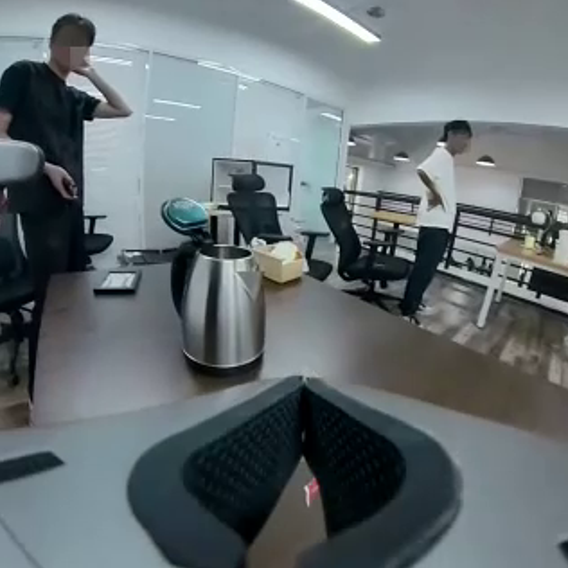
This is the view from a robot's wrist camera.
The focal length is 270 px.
Width across the steel kettle located at 218,306, please. Use inches.

5.6

Estimate the physical length of the steel kettle located at 218,306 from the picture. Use inches.

8.8

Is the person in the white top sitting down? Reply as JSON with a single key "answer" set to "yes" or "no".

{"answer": "no"}

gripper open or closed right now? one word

closed

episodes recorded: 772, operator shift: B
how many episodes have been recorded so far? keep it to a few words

772 episodes

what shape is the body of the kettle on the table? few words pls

roughly cylindrical, tapering towards the top

